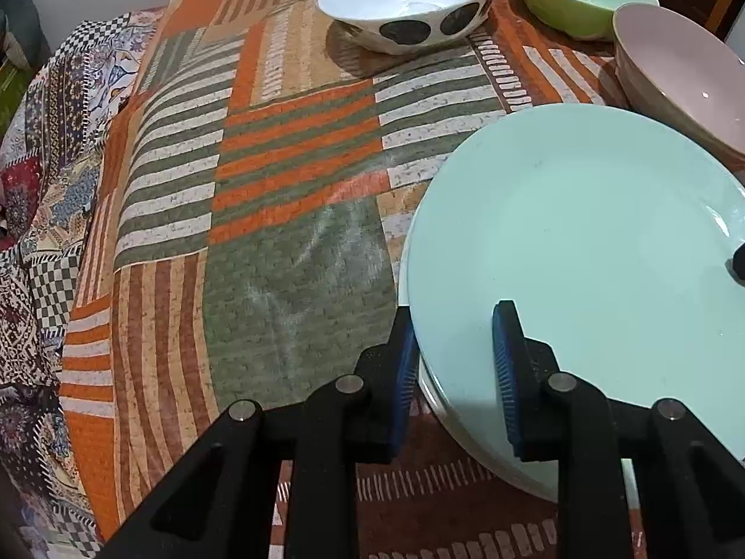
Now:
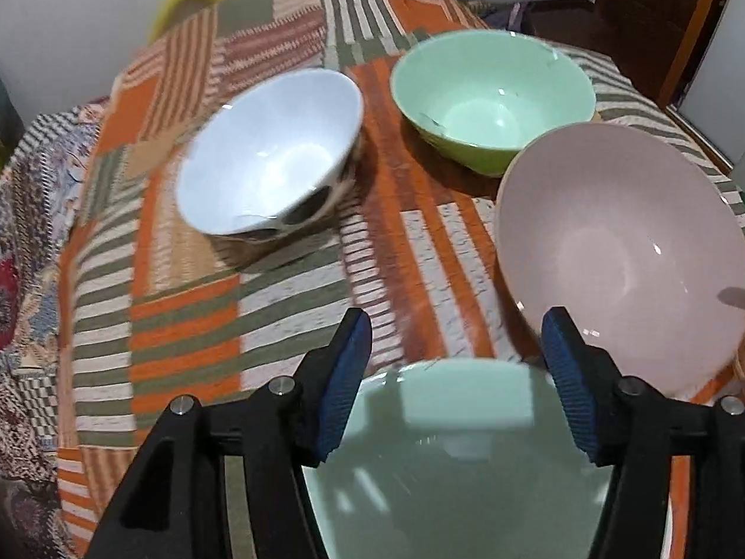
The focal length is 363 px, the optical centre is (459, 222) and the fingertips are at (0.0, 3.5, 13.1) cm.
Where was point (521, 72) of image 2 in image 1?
out of view
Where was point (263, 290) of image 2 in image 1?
[402, 83]
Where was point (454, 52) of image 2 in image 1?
out of view
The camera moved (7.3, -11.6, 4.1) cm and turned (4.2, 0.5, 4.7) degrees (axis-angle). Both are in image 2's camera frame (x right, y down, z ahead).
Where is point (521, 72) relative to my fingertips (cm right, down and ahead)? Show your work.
Match in image 1: out of view, so can't triangulate
Depth by eye ≈ 28.3 cm
Right of the camera ≈ 5.2 cm
Down from the camera ≈ -12.6 cm
From the fingertips = (right, down, depth) - fingertips = (5.2, -12.6, 28.3) - (0.0, 3.5, 13.1) = (5.2, -16.1, 15.2) cm
Would closing now pinch that exact spot? no
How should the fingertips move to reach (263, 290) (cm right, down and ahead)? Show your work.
Match in image 1: (402, 83)
Lens distortion: too large to triangulate
Depth by eye ≈ 19.8 cm
Right of the camera ≈ -12.1 cm
Down from the camera ≈ 4.2 cm
From the fingertips = (right, down, depth) - fingertips = (-12.1, 4.2, 19.8) - (0.0, 3.5, 13.1) = (-12.1, 0.7, 6.7) cm
Would closing now pinch that exact spot? no
